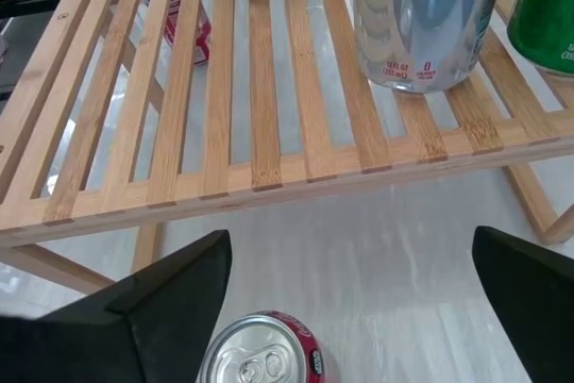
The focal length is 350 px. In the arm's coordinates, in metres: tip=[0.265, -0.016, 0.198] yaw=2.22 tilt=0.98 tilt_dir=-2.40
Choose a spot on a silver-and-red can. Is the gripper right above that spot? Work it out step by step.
Silver-and-red can: at (264, 351)
Going straight down, the gripper lands at: (367, 358)
Gap right in the picture ≈ -0.050 m
Gap up in the picture ≈ -0.015 m (measured parallel to the ground, though from here the point appears above the landing spot)
Picture right, in the arm's axes = (cos(yaw), sin(yaw)) = (cos(2.22), sin(2.22)) = (-0.605, 0.797)
Picture up, in the arm's axes = (-sin(yaw), cos(yaw)) = (-0.797, -0.605)
Move = gap right × picture right + gap up × picture up = -0.050 × (-0.605, 0.797) + (-0.015) × (-0.797, -0.605) = (0.042, -0.031) m
Target = tip + move = (0.265, -0.016) + (0.042, -0.031) = (0.307, -0.047) m
Length of the move = √(0.042² + (-0.031)²) = 0.052 m
Lined up (within 0.02 m)? 0.052 ≥ 0.02, so no
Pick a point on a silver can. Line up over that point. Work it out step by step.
Silver can: at (420, 36)
Going straight down, the gripper lands at: (367, 358)
Gap right in the picture ≈ 0.035 m
Gap up in the picture ≈ 0.095 m
Picture right, in the arm's axes = (cos(yaw), sin(yaw)) = (cos(2.22), sin(2.22)) = (-0.605, 0.797)
Picture up, in the arm's axes = (-sin(yaw), cos(yaw)) = (-0.797, -0.605)
Move = gap right × picture right + gap up × picture up = 0.035 × (-0.605, 0.797) + 0.095 × (-0.797, -0.605) = (-0.097, -0.030) m
Target = tip + move = (0.265, -0.016) + (-0.097, -0.030) = (0.168, -0.046) m
Length of the move = √((-0.097)² + (-0.030)²) = 0.102 m
Lined up before moving (within 0.02 m)? 0.102 ≥ 0.02, so no
